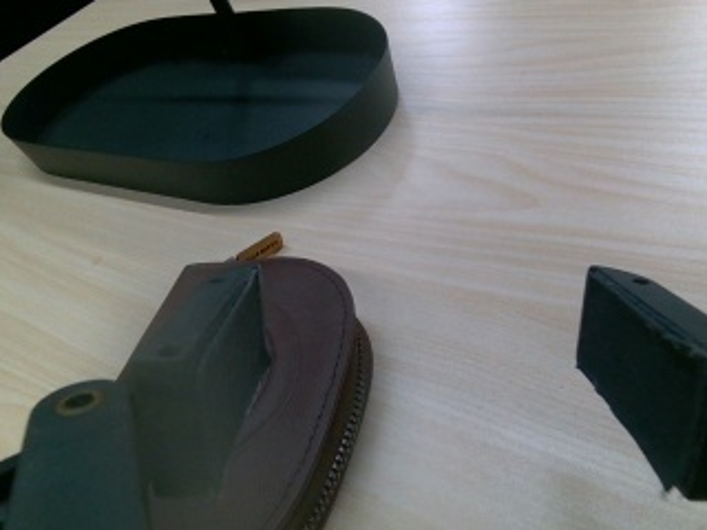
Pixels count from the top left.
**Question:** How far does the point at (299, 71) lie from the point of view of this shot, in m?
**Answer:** 0.327 meters.

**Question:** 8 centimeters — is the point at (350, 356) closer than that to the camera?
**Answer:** No.

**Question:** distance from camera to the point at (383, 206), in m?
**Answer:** 0.224 meters.

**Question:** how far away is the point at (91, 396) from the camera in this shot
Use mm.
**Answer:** 67 millimeters.

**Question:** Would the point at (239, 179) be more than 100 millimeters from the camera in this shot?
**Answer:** Yes.

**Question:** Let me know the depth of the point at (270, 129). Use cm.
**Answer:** 29.1 centimeters.

